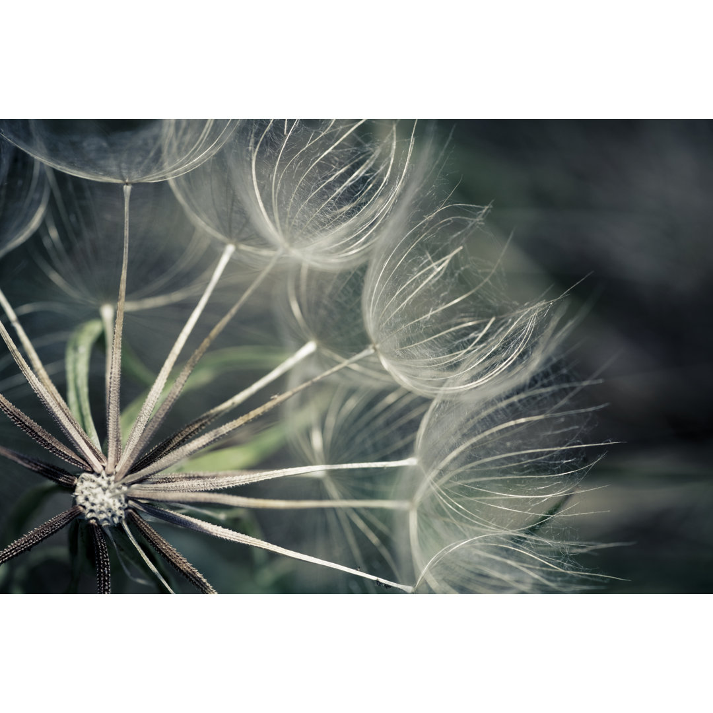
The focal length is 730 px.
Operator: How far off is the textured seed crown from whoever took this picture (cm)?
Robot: ~7.6 cm
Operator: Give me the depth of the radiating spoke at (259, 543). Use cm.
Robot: ~7.9 cm
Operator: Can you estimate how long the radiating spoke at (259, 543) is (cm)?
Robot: ~3.0 cm
